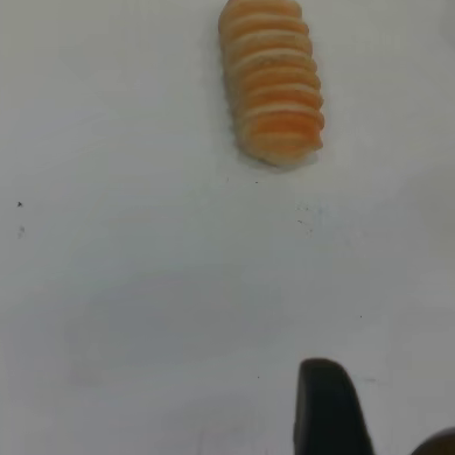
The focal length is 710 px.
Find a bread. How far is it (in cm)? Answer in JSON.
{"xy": [272, 81], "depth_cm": 46.7}
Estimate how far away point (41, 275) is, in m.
0.439
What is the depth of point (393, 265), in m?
0.438
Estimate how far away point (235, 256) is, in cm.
44.4
